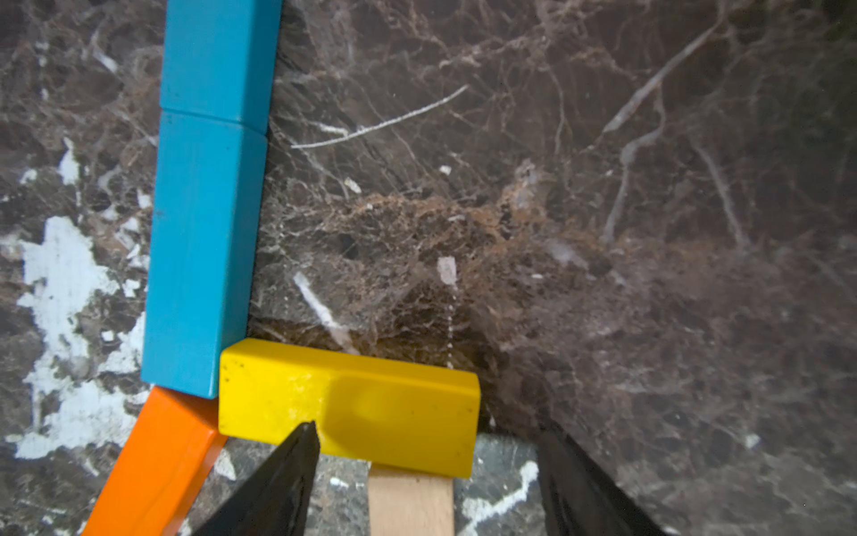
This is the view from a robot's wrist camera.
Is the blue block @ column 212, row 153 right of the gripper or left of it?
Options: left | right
left
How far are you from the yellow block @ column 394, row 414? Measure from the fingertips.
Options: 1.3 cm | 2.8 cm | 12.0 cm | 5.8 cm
1.3 cm
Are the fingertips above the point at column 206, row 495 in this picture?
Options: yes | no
yes
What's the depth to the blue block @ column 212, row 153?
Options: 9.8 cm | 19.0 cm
9.8 cm
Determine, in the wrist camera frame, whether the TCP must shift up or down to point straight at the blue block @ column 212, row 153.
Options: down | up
up
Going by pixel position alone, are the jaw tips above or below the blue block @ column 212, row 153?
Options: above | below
below
